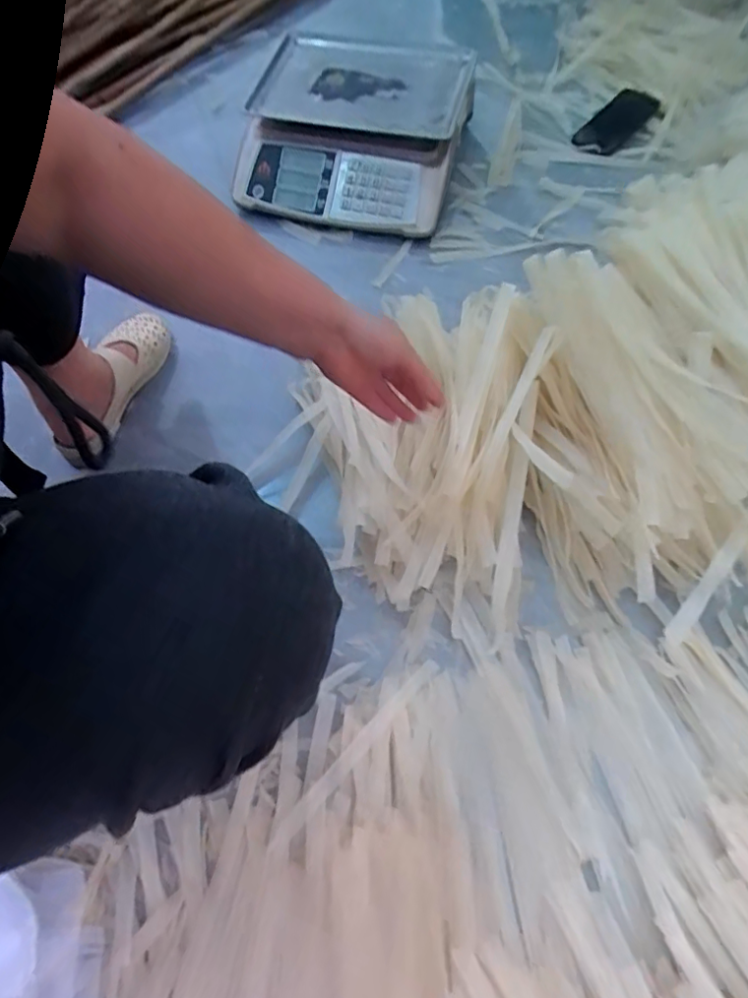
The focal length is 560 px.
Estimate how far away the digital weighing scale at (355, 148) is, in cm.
95.8
